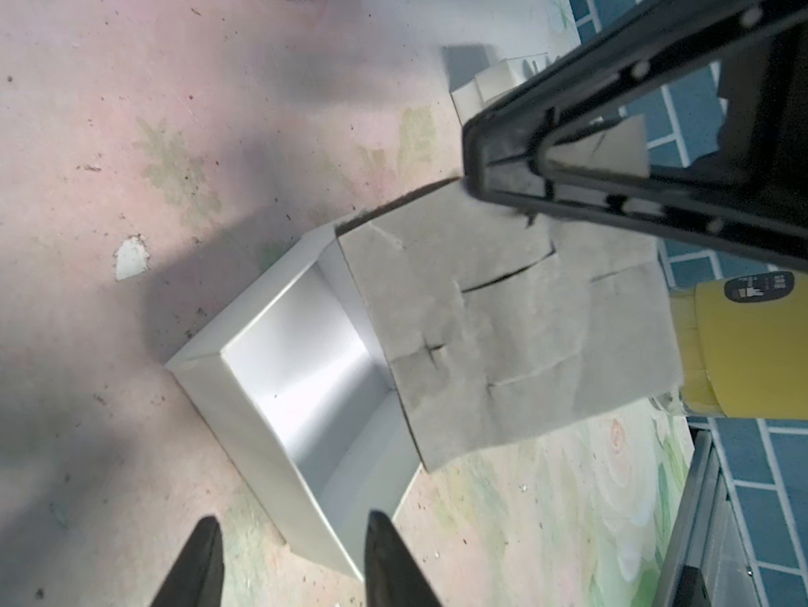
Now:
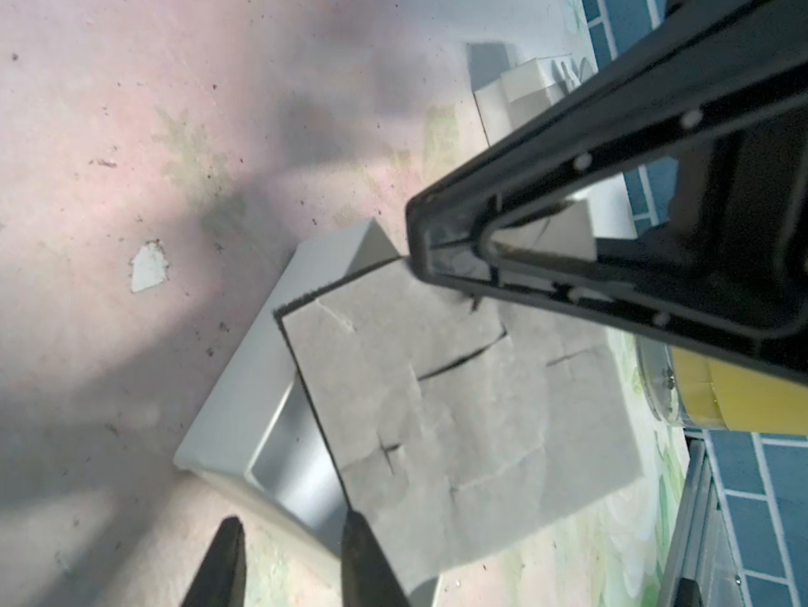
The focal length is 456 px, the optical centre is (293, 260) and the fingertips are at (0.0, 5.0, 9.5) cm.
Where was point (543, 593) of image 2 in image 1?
[529, 570]
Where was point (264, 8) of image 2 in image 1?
[238, 24]
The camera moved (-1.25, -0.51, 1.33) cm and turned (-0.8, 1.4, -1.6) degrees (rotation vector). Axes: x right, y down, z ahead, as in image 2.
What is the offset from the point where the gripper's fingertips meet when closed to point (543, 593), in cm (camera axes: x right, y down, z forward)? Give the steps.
In image 1: (529, 570)
Lens distortion: small
Without the rotation = (529, 570) rotated by (0.8, -1.4, 1.6) degrees = (505, 563)
Parallax in x = 505 - 543 = -38 px
Pixels from centre = 505 - 293 = 212 px
Depth = (focal length * move right - pixels from centre * move ahead) / parallax = (456 * (-1.25) - 212 * 1.33) / (-38) = (-570 - 281.96) / (-38) = -851.96 / (-38) = 22.4 cm
Right of the camera ~ 12.4 cm
Down from the camera ~ 15.3 cm
Offset = (right, down, depth) - fingertips = (12.4, 15.3, 22.4) - (0.0, 5.0, 9.5) = (12.4, 10.3, 12.9) cm
Between the fingers? no
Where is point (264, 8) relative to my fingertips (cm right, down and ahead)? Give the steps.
In image 1: (238, 24)
Lens distortion: small
Without the rotation = (238, 24) rotated by (0.8, -1.4, 1.6) degrees = (233, 14)
Parallax in x = 233 - 264 = -31 px
Pixels from centre = 233 - 293 = -60 px
Depth = (focal length * move right - pixels from centre * move ahead) / parallax = (456 * (-1.25) - (-60) * 1.33) / (-31) = (-570 - (-79.8)) / (-31) = -490.2 / (-31) = 15.8 cm
Right of the camera ~ -1.0 cm
Down from the camera ~ -8.2 cm
Offset = (right, down, depth) - fingertips = (-1.0, -8.2, 15.8) - (0.0, 5.0, 9.5) = (-1.0, -13.2, 6.3) cm
Between the fingers? no
